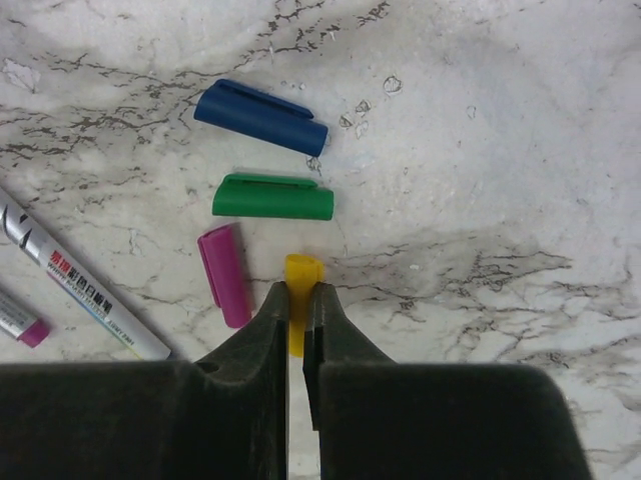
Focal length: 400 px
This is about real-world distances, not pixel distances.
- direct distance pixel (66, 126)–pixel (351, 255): 110 millimeters
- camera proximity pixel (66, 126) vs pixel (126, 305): Pixel (66, 126)
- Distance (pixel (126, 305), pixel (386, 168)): 119 millimeters
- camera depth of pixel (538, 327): 169 millimeters
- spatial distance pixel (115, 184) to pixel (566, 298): 183 millimeters
